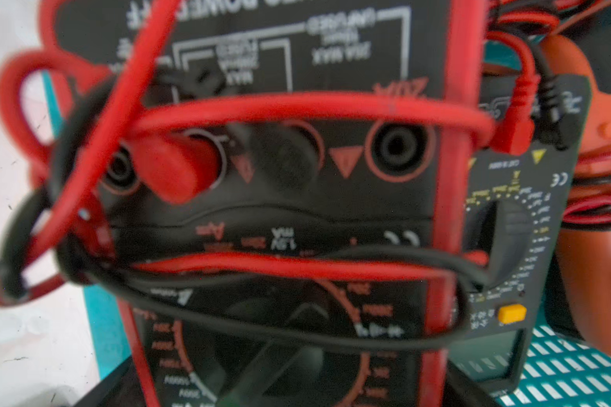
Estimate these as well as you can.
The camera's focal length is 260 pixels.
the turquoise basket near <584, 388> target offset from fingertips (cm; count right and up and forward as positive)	[+18.7, -7.9, +3.7]
